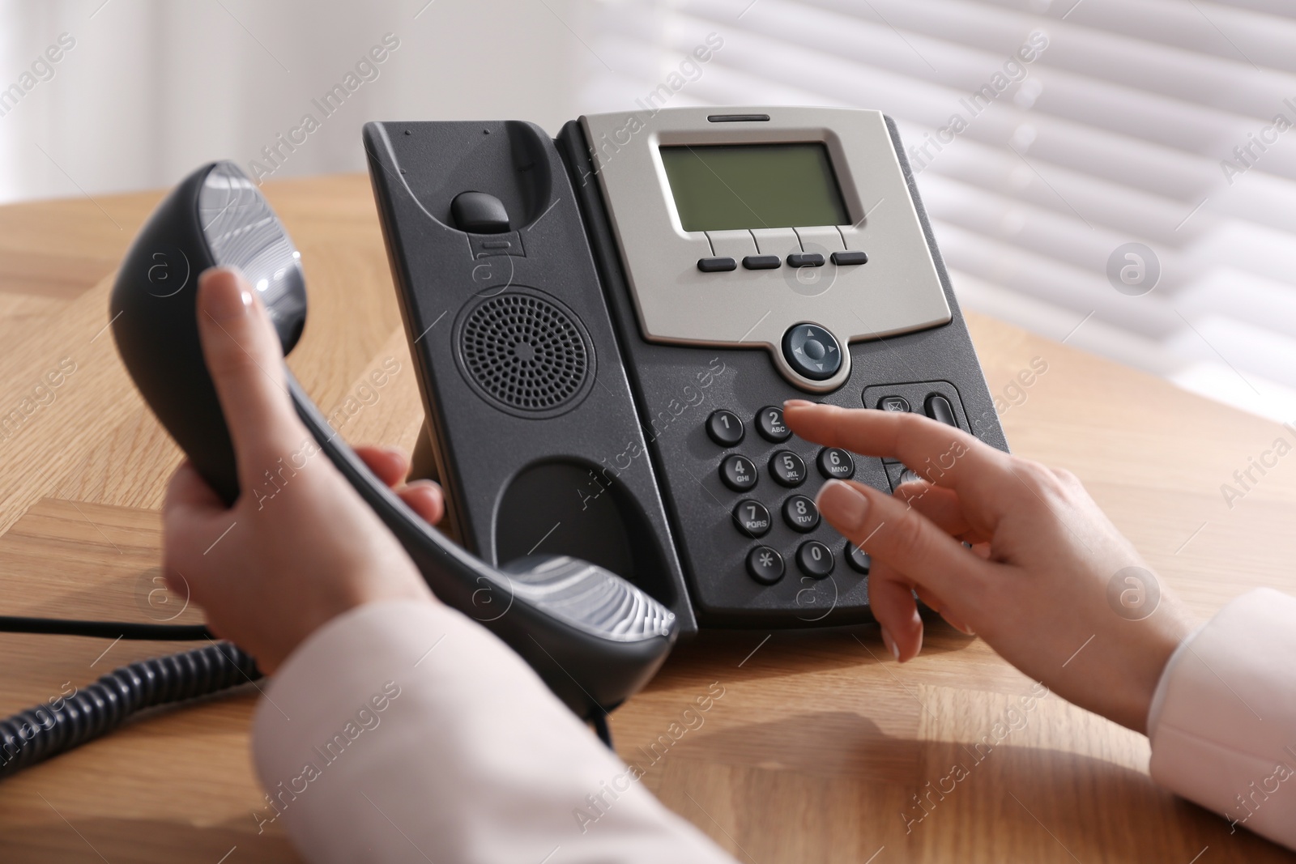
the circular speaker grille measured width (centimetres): 4
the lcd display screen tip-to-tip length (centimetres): 6
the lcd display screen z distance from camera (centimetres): 58
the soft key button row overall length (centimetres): 6
